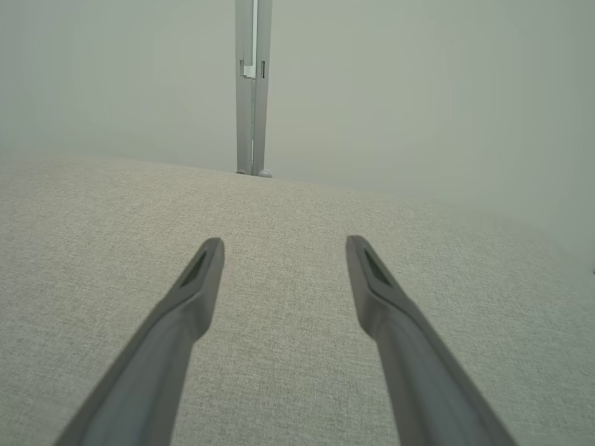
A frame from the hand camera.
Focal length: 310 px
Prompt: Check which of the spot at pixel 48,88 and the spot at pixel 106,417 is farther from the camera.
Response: the spot at pixel 48,88

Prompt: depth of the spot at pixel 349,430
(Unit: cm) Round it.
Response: 18 cm

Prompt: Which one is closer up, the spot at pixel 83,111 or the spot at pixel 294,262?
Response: the spot at pixel 294,262

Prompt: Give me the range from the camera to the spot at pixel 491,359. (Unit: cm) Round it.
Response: 24 cm

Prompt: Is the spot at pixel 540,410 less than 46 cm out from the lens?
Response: yes

